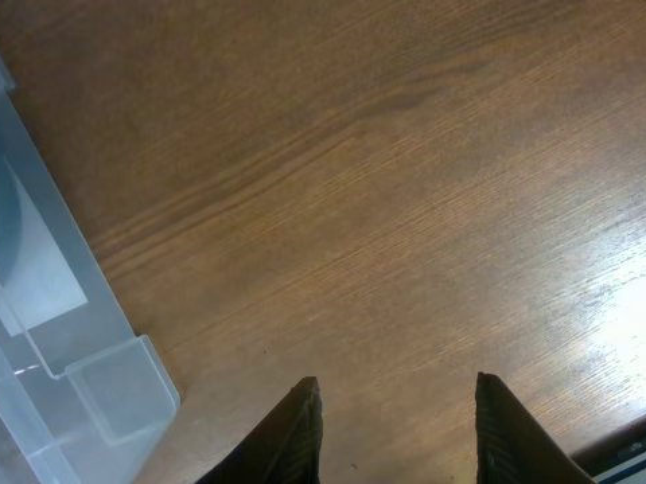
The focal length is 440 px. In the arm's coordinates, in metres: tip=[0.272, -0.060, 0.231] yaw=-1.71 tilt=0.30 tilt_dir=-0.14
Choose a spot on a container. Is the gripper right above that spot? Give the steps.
Container: at (70, 397)
Spot straight below the gripper: (389, 245)
Gap right in the image ≈ -0.258 m
Gap up in the image ≈ -0.127 m
Image right, in the arm's axes = (cos(yaw), sin(yaw)) = (cos(-1.71), sin(-1.71)) = (-0.139, -0.990)
Image up, in the arm's axes = (-sin(yaw), cos(yaw)) = (0.990, -0.139)
Move = gap right × image right + gap up × image up = -0.258 × (-0.139, -0.990) + (-0.127) × (0.990, -0.139) = (-0.090, 0.273) m
Goal = tip + move = (0.272, -0.060) + (-0.090, 0.273) = (0.182, 0.213) m
Length of the move = √((-0.090)² + 0.273²) = 0.287 m
Lined up (within 0.02 m)? 0.287 ≥ 0.02, so no
